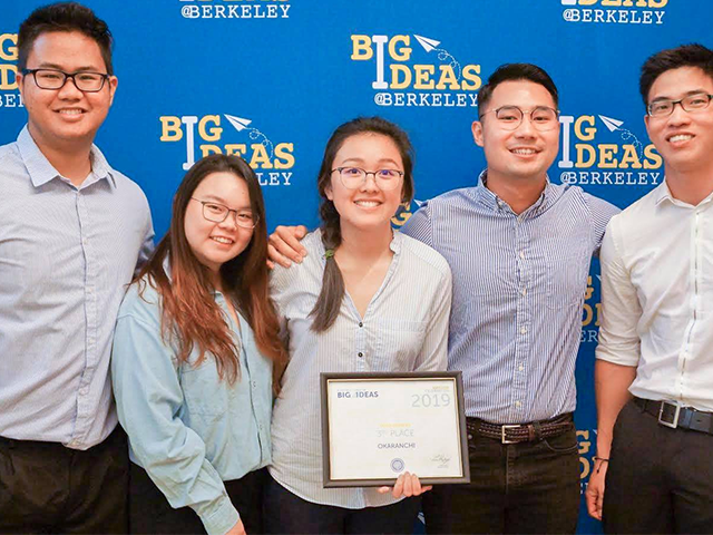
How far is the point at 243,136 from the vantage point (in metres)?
2.53

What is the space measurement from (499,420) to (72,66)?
162 cm

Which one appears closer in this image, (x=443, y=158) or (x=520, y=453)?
(x=520, y=453)

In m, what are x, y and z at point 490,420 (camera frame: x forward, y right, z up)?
(2.05, 0.42, -0.48)

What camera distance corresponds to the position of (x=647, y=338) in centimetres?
210

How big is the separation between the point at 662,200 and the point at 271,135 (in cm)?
140

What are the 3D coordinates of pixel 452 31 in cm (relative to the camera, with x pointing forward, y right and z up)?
(254, 37, 91)

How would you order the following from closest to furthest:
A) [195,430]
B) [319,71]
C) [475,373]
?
[195,430] < [475,373] < [319,71]

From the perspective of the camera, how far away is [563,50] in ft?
8.46

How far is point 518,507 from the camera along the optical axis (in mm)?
2078

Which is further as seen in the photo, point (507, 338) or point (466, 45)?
point (466, 45)

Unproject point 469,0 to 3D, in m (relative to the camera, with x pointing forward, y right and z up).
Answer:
(2.53, 0.43, 1.02)

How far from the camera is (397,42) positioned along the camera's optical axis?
8.26 ft

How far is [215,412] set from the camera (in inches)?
69.5

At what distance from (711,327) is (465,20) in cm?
142

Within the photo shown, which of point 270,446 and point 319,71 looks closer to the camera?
point 270,446

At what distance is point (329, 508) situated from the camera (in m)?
1.86

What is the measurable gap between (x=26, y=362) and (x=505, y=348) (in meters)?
1.38

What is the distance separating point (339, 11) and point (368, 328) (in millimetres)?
1306

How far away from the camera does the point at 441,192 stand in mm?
2617

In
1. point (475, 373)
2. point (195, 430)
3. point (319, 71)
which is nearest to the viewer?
point (195, 430)

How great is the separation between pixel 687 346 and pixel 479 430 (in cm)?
66

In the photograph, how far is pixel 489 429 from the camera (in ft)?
6.72
